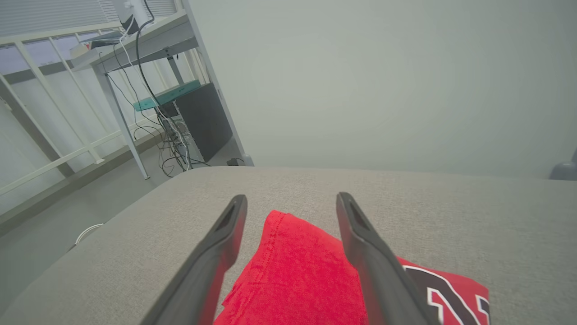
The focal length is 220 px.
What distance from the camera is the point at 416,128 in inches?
22.78

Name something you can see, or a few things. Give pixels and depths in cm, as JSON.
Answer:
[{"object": "red cloth", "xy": [297, 271], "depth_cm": 19.7}]

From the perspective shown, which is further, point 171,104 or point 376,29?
point 171,104

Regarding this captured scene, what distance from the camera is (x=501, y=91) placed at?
18.02 inches

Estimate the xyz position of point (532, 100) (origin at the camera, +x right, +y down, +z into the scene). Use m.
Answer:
(0.515, -0.169, 0.441)

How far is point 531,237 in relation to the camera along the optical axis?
0.21m

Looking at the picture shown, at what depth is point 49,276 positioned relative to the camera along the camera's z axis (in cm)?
36.6

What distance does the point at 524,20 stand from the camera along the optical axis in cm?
38.2

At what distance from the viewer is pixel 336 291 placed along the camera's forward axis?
0.17 meters

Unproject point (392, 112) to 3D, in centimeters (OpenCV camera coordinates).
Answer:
(27.7, -18.0, 58.3)

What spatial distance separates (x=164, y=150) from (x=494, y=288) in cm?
250.3

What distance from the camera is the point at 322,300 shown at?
0.17 meters

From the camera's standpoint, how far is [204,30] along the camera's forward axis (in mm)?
687

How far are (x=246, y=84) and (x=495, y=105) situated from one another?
66.9cm

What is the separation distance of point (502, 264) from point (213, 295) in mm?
258

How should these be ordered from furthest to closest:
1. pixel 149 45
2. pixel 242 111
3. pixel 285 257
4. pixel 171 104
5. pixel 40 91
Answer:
pixel 40 91 → pixel 171 104 → pixel 149 45 → pixel 242 111 → pixel 285 257

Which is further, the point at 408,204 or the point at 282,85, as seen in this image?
the point at 282,85

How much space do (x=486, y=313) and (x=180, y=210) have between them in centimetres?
43.6
